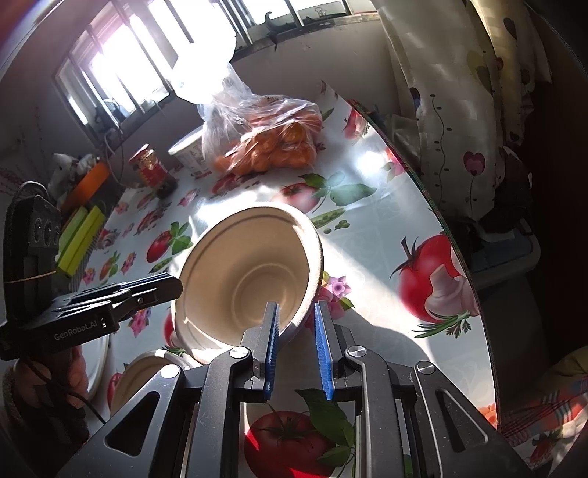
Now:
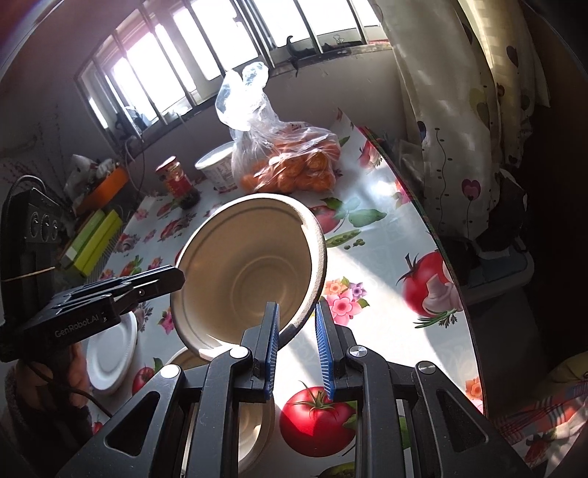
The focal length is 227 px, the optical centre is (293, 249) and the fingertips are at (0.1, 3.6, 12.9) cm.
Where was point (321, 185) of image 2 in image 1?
[298, 160]
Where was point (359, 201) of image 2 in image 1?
[344, 176]
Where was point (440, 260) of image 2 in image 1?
[448, 245]
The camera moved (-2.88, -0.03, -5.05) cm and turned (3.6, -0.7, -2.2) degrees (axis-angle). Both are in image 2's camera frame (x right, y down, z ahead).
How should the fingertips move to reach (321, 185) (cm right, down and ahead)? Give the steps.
In image 1: (298, 160)
Lens distortion: small
Corrected for the turn = (298, 160) rotated by (-3.6, 0.7, 2.2) degrees = (304, 176)
Disparity in x = 304 - 321 = -17 px
Pixels from centre = 304 - 293 = 11 px
Depth = (focal length · move right - pixels from centre · move ahead) / disparity = (227 · (-2.88) - 11 · (-5.05)) / (-17) = (-653.76 - (-55.55)) / (-17) = -598.21 / (-17) = 35.2 cm
Right of the camera ≈ 4.4 cm
Down from the camera ≈ -10.3 cm
From the fingertips = (right, down, depth) - fingertips = (4.4, -10.3, 35.2) - (0.1, 3.6, 12.9) = (4.3, -13.9, 22.3) cm
Is that point where the fingertips would close? no
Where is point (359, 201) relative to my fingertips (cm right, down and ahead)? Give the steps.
In image 1: (344, 176)
Lens distortion: too large to triangulate
Depth ≈ 31.5 cm
Right of the camera ≈ 9.7 cm
Down from the camera ≈ -7.0 cm
From the fingertips = (right, down, depth) - fingertips = (9.7, -7.0, 31.5) - (0.1, 3.6, 12.9) = (9.6, -10.6, 18.6) cm
Is that point where the fingertips would close? no
